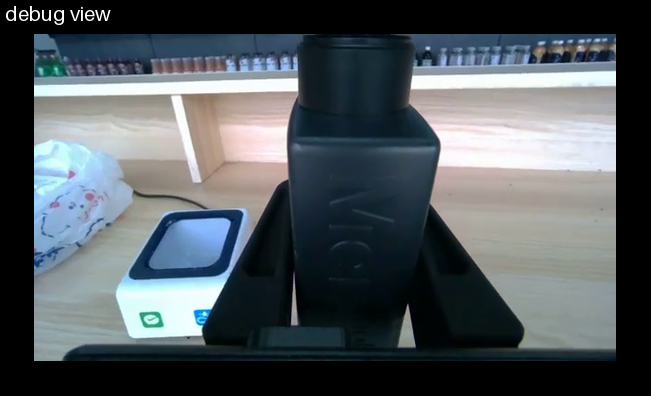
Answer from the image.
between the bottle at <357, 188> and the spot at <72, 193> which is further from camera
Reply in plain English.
The spot at <72, 193> is farther.

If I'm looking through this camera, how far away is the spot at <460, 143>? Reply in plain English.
527 millimetres.

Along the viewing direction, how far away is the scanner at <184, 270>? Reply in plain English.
I'd say 221 millimetres.

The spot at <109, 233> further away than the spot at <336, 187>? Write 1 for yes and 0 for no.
1

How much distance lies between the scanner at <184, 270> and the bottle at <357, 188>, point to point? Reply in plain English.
196 millimetres

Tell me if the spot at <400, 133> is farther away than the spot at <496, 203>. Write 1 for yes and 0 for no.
0

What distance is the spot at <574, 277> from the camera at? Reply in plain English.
The spot at <574, 277> sits about 305 millimetres away.

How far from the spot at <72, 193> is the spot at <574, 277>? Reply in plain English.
approx 560 millimetres

